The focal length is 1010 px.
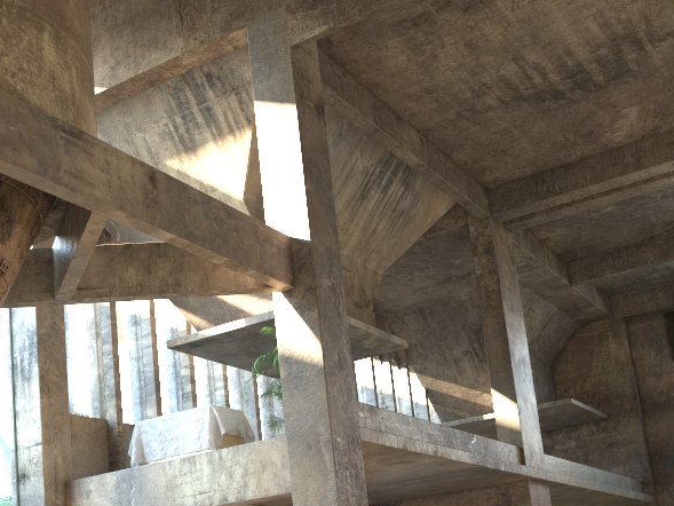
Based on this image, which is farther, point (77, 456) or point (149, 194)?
point (77, 456)

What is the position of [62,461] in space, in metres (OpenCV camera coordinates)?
(-3.89, 2.92, 13.83)

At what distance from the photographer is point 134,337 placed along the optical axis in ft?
181

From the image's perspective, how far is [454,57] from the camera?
15.0m

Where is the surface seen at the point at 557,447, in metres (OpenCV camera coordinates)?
(5.91, 5.16, 26.67)

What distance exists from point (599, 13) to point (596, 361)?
561 inches

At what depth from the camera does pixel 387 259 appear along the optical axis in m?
18.5

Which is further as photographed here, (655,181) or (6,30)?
(655,181)

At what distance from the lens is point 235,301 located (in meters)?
15.5

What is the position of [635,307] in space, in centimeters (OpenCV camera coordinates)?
(779, 145, 2671)

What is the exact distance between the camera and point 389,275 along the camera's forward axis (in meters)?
21.7

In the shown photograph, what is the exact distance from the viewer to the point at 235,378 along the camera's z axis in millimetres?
60656

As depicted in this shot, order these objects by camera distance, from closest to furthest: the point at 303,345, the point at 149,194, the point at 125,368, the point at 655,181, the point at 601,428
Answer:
1. the point at 149,194
2. the point at 303,345
3. the point at 655,181
4. the point at 601,428
5. the point at 125,368

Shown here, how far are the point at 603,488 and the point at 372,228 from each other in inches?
322

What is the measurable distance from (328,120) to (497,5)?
3034 millimetres

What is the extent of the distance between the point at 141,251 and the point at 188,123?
10.8ft

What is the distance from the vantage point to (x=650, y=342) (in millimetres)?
26591

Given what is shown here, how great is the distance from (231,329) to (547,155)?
22.3 feet

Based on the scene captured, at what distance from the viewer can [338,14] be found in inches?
506

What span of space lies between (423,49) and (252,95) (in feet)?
8.15

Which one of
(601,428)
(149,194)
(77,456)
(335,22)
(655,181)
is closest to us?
(149,194)

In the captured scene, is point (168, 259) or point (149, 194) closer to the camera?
point (149, 194)

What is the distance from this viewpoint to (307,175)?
12570 millimetres
